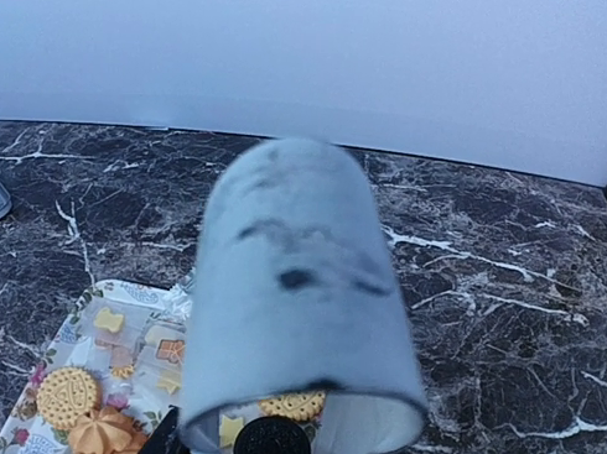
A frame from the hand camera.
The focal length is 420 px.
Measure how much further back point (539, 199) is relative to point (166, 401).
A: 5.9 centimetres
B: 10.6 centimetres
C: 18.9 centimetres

C

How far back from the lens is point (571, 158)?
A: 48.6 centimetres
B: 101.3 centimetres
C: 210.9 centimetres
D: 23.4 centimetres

A

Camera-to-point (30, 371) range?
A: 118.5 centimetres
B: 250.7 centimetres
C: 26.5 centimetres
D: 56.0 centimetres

C

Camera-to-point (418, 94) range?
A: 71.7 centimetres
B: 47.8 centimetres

B

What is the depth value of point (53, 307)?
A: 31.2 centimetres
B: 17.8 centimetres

A

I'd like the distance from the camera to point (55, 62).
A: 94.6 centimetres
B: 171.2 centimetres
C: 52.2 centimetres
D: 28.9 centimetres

C

